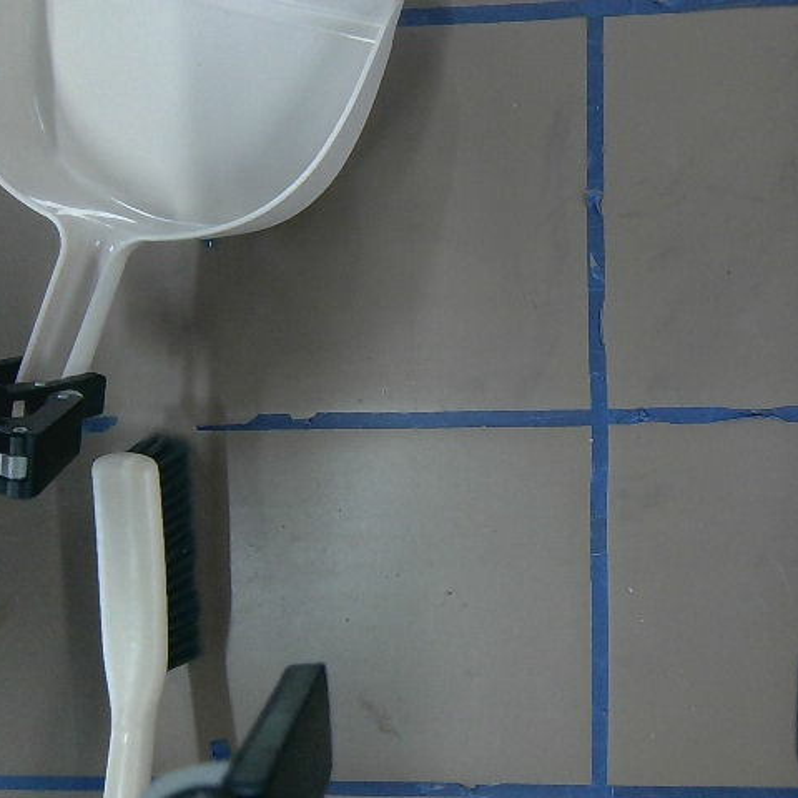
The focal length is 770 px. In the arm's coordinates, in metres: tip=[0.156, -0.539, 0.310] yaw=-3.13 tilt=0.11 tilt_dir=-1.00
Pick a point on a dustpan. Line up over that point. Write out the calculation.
Dustpan: at (137, 120)
Going straight down, the gripper lands at: (552, 483)
Error right in the picture ≈ -0.243 m
Error up in the picture ≈ 0.226 m
Picture right, in the arm's axes = (cos(yaw), sin(yaw)) = (cos(-3.13), sin(-3.13)) = (-1.000, -0.012)
Picture up, in the arm's axes = (-sin(yaw), cos(yaw)) = (0.012, -1.000)
Move = error right × picture right + error up × picture up = -0.243 × (-1.000, -0.012) + 0.226 × (0.012, -1.000) = (0.246, -0.223) m
New position = tip + move = (0.156, -0.539) + (0.246, -0.223) = (0.402, -0.762) m
Length of the move = √(0.246² + (-0.223)²) = 0.332 m
Lined up before the move (within 0.02 m)? 0.332 ≥ 0.02, so no
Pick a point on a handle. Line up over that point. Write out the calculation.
Handle: at (92, 258)
Going straight down, the gripper lands at: (552, 483)
Error right in the picture ≈ -0.244 m
Error up in the picture ≈ 0.135 m
Picture right, in the arm's axes = (cos(yaw), sin(yaw)) = (cos(-3.13), sin(-3.13)) = (-1.000, -0.012)
Picture up, in the arm's axes = (-sin(yaw), cos(yaw)) = (0.012, -1.000)
Move = error right × picture right + error up × picture up = -0.244 × (-1.000, -0.012) + 0.135 × (0.012, -1.000) = (0.246, -0.132) m
New position = tip + move = (0.156, -0.539) + (0.246, -0.132) = (0.402, -0.671) m
Length of the move = √(0.246² + (-0.132)²) = 0.279 m
Lined up before the move (within 0.02 m)? 0.279 ≥ 0.02, so no
